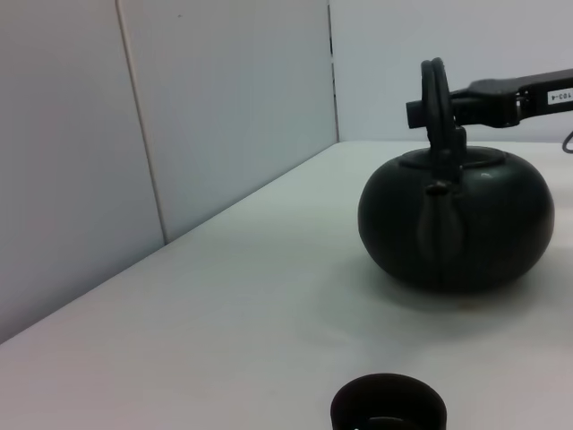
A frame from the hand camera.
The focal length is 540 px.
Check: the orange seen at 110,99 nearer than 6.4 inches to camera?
I don't see any orange in this image.
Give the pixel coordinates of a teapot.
457,216
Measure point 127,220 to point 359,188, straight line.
roughly 10.5 inches
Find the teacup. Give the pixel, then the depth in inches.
388,410, 10.6 inches
